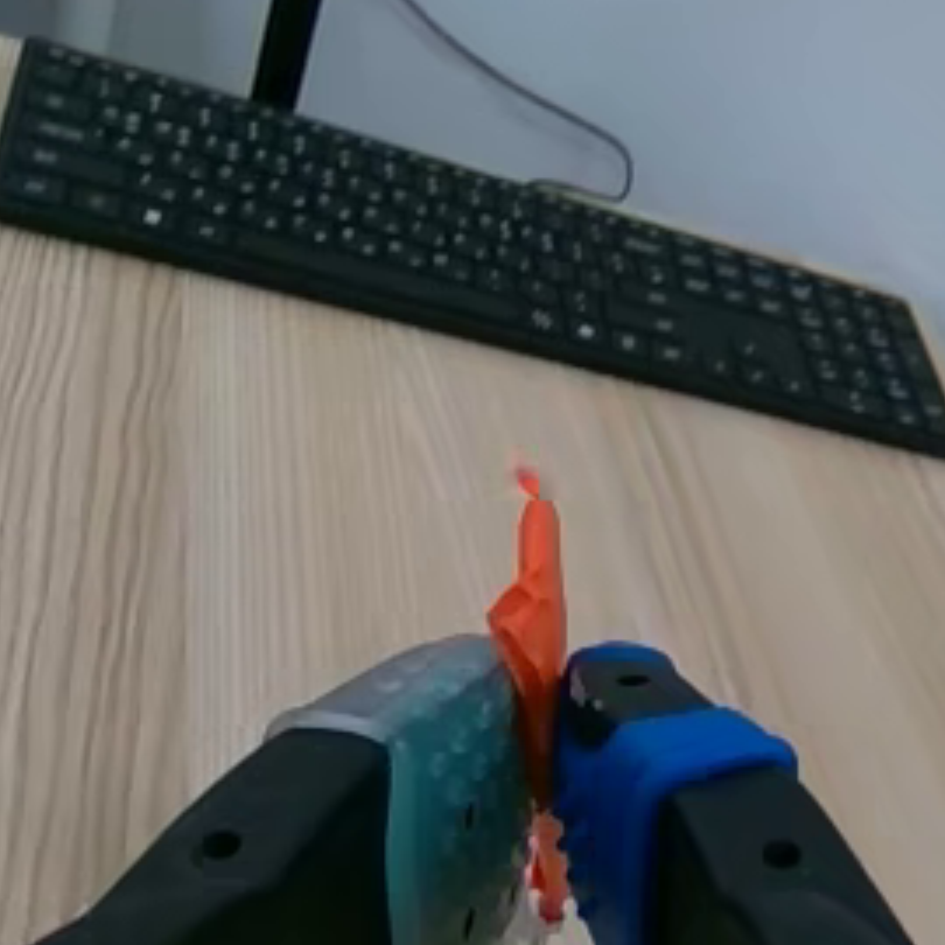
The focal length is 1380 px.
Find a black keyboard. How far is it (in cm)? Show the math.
Location: (470, 246)
Endpoints: (3, 127), (931, 369)
Size in pixels = sqrt((931 - 3)**2 + (369 - 127)**2) = 959 px
Actual size ~ 40.8 cm
Distance from the camera = focal length * actual size / size in pixels = 1380 * 40.8 / 959 = 58.7 cm
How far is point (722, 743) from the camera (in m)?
0.104
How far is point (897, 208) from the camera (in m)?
0.733
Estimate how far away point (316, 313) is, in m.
0.514
